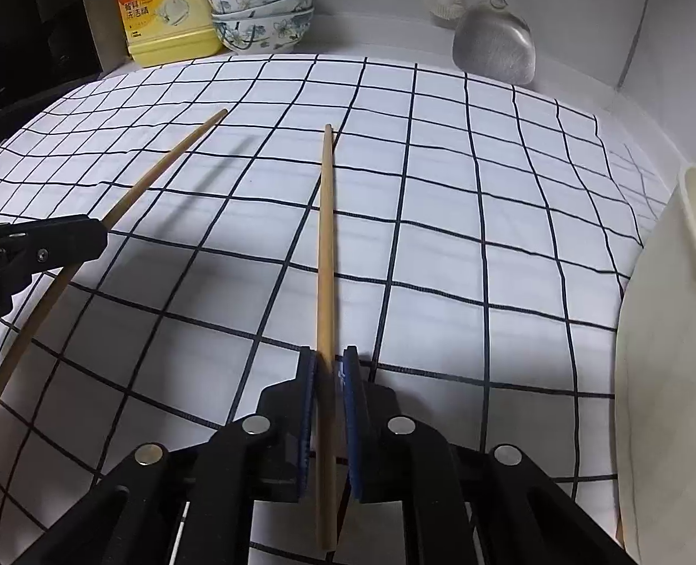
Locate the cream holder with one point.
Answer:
(659,347)

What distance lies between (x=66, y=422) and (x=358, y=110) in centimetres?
26.9

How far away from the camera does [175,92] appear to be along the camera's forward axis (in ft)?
0.852

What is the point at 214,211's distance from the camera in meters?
0.172

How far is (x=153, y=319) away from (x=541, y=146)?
293 millimetres

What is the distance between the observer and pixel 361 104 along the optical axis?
0.800 ft

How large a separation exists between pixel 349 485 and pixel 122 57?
1.995 ft

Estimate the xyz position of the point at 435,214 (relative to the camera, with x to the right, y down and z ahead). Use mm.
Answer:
(47, -36, 177)

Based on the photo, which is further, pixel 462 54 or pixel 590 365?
pixel 462 54

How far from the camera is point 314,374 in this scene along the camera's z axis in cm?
10.9

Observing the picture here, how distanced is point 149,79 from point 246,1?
134 millimetres

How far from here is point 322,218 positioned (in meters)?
0.168

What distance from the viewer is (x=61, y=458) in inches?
3.56

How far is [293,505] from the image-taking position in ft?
0.316

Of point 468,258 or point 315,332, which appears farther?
point 468,258

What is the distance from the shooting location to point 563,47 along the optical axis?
0.994 feet

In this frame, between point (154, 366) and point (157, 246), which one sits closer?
point (154, 366)

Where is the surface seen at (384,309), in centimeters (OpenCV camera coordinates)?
(1.5, 1.1, 14.3)
